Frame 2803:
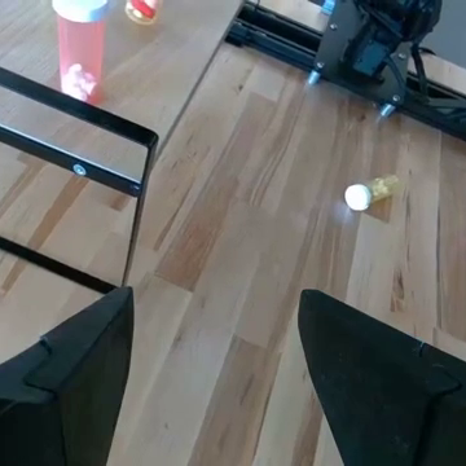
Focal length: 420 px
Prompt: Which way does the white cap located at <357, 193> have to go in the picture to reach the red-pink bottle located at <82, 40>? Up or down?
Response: up

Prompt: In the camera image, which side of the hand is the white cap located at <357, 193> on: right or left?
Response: right

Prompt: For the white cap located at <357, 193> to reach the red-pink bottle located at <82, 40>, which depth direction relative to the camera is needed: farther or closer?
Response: closer

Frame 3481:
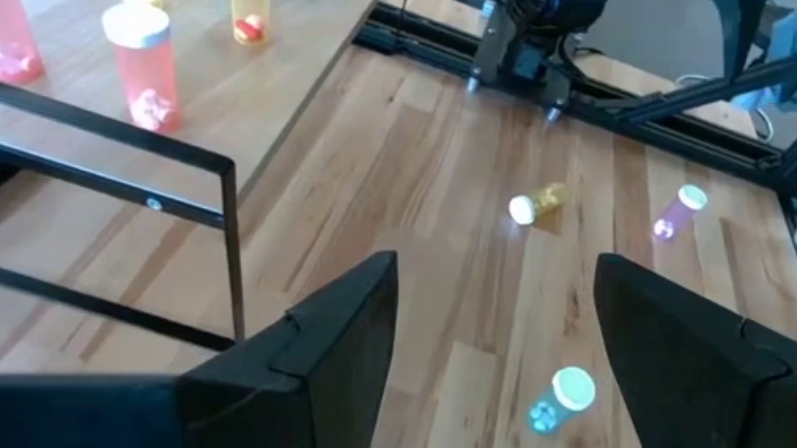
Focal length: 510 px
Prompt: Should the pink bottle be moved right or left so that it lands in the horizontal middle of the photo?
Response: right

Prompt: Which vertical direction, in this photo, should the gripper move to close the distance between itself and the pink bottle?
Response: up

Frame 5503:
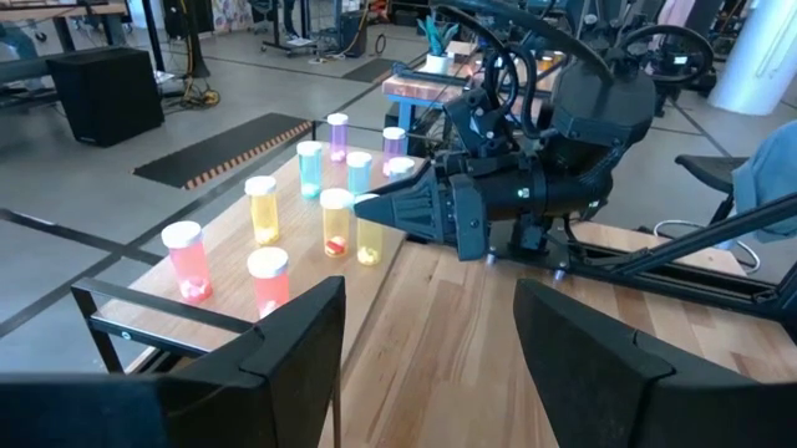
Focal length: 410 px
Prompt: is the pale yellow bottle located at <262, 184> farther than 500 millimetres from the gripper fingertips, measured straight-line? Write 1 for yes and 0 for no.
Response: 0

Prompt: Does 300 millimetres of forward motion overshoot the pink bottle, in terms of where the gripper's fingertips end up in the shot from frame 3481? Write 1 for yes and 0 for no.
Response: 1

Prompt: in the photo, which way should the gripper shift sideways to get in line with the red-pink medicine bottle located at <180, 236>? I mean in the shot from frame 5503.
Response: left

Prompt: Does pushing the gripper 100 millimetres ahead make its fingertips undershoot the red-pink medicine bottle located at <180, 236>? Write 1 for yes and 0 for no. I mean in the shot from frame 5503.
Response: 1

